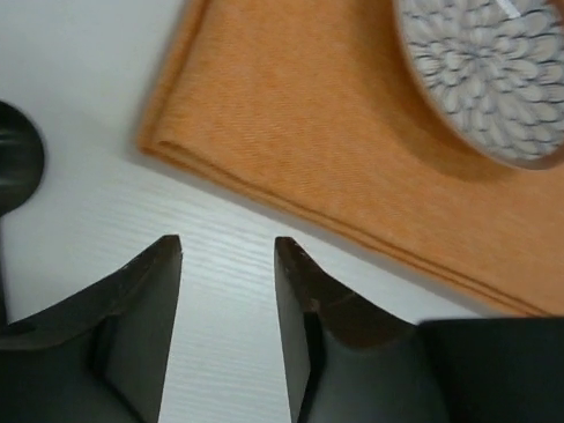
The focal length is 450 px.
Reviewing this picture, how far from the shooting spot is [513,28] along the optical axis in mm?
392

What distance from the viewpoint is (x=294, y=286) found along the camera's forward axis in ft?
0.33

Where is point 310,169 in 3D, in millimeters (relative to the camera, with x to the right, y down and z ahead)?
(16, -25, 264)

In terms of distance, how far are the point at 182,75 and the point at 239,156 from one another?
0.05m

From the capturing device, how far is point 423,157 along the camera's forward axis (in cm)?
32.8

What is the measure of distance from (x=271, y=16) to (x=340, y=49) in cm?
5.8

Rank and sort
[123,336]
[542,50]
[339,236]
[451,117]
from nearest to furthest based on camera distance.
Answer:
[123,336], [339,236], [451,117], [542,50]

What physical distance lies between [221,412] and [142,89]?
180 millimetres

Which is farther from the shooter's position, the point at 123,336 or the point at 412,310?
the point at 412,310

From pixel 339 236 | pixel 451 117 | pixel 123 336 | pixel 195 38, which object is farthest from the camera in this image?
pixel 451 117

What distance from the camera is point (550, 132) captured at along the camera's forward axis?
368mm

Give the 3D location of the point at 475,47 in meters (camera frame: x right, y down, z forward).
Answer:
(0.155, -0.131, 0.367)

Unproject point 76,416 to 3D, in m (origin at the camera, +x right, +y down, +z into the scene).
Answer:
(-0.028, 0.028, 0.059)

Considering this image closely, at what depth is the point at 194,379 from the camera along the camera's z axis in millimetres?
235

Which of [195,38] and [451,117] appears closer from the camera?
[195,38]

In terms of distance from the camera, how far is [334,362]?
59mm

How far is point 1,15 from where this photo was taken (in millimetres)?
219

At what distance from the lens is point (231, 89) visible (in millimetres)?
240

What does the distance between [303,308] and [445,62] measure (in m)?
0.32

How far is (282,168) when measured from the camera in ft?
0.83

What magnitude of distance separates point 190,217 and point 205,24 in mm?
107

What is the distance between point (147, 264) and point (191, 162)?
12.7 cm

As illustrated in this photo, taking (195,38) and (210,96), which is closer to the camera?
(210,96)
